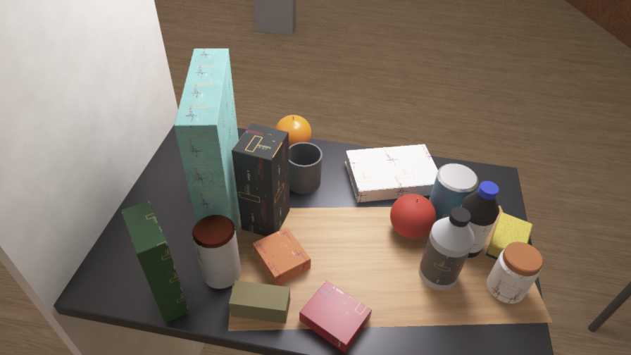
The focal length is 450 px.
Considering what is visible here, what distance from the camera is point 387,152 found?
979 millimetres

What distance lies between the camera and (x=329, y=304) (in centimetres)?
72.0

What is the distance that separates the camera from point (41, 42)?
623 mm

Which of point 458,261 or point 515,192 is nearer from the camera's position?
point 458,261

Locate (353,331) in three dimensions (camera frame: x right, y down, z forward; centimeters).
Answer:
(5.8, 23.5, 68.9)

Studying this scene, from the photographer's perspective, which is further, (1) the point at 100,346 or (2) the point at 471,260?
(1) the point at 100,346

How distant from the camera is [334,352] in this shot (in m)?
0.693

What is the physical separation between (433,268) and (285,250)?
0.252m

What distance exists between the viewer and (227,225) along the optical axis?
70.8cm

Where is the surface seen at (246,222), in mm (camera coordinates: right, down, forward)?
(-128, 84, 837)

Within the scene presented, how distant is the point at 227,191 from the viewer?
0.712 meters

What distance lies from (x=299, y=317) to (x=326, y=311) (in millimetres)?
45

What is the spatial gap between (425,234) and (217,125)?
0.430m

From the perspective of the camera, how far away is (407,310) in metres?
0.747

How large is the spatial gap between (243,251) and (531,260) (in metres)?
0.483

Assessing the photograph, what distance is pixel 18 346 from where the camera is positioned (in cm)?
155.6

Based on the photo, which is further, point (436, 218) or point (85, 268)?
point (436, 218)

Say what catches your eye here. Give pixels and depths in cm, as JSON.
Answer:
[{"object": "sponge", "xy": [508, 234], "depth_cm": 82.5}, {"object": "can", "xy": [217, 251], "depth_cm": 68.8}, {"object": "box", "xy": [262, 179], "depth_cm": 74.0}]
